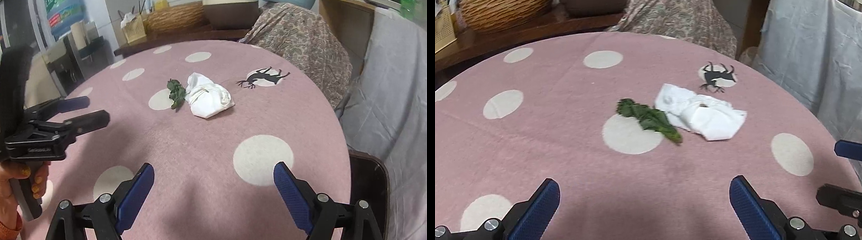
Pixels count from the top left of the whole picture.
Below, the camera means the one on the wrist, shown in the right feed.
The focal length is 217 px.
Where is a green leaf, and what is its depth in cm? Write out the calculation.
Position in the image: (651, 120)
Edge pixels: (616, 105), (677, 131)
Apparent span = sqrt((677 - 616)**2 + (131 - 105)**2) = 66 px
True span ~ 7.9 cm
Distance from the camera = focal length * true span / apparent span = 217 * 7.9 / 66 = 26.0 cm
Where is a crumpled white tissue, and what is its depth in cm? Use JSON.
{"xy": [700, 114], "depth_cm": 23.9}
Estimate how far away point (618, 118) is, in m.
0.260
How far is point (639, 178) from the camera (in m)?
0.200
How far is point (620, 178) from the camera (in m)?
0.199
